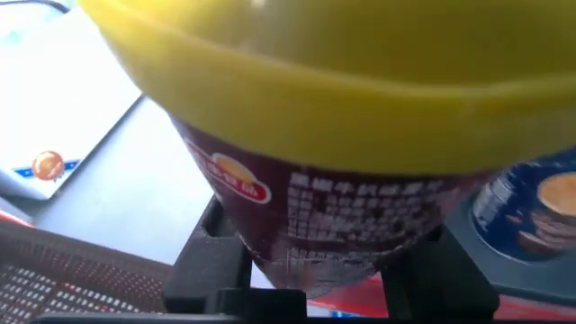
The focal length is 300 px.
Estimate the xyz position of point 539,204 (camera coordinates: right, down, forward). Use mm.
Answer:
(158, 25, 182)

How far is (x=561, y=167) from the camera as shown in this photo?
16.4 centimetres

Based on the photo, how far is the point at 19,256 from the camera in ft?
1.322

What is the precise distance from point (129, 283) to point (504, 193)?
393 mm

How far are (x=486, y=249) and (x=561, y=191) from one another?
0.087m

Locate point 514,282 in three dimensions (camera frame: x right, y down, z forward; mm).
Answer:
(170, 87, 218)

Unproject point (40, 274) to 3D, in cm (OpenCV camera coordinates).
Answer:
(-35.5, 15.6, 41.6)

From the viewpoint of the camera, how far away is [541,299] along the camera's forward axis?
21.1 centimetres

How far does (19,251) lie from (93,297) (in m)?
0.117

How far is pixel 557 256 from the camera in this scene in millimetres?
207

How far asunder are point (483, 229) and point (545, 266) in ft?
0.157

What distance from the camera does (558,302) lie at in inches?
8.18

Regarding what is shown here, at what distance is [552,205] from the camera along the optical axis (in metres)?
0.176

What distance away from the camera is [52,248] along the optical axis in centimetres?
35.3

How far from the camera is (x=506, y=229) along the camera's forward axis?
21.3 centimetres

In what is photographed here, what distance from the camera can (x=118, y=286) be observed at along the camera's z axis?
362mm

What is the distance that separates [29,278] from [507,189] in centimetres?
58.2
